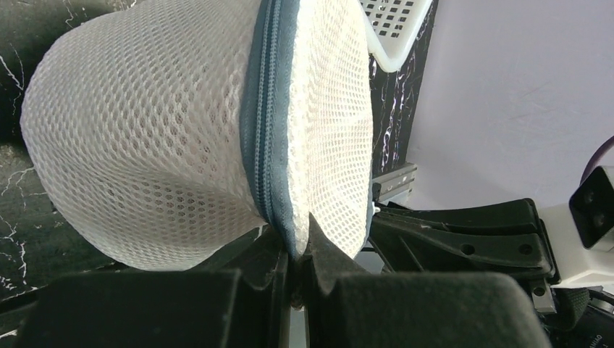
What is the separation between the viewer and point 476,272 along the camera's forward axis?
21.1 cm

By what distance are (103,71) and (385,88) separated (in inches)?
19.34

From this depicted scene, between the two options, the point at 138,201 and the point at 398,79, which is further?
the point at 398,79

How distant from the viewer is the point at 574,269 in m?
0.19

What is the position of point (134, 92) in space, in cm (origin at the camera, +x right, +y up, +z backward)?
(-6.5, 3.3, -12.1)

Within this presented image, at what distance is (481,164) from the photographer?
66.6 centimetres

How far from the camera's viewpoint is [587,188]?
201 mm

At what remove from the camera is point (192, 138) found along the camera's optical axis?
113 mm

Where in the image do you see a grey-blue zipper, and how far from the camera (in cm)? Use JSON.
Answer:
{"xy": [266, 138], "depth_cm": 9.1}

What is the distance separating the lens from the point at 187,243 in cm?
15.4

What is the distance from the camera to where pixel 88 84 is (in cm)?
13.3

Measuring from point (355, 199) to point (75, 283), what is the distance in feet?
0.60

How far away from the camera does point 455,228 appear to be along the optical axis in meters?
0.22

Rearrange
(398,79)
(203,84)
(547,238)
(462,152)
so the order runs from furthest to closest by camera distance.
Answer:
(462,152)
(398,79)
(547,238)
(203,84)

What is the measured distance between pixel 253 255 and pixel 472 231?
190mm

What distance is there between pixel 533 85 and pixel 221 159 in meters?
0.69

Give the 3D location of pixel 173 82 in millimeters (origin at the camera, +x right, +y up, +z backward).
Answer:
(-48, 35, -116)
